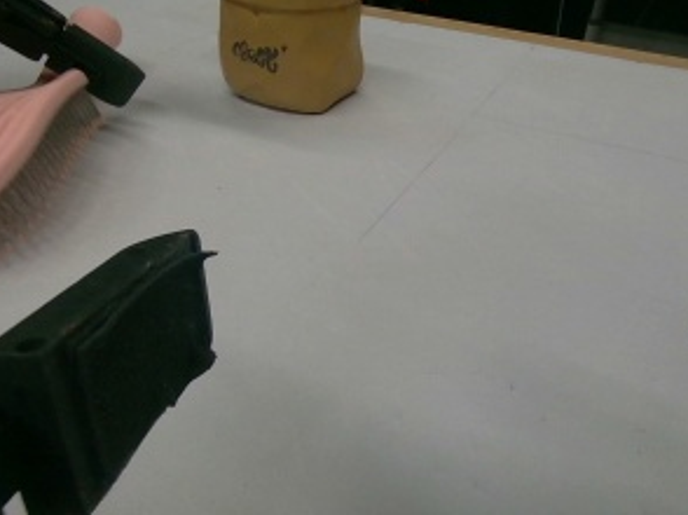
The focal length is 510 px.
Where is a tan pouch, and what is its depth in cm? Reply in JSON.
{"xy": [289, 10], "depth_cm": 25.9}
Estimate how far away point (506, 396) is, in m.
0.151
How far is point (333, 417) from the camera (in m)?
0.143
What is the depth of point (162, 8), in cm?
45.8
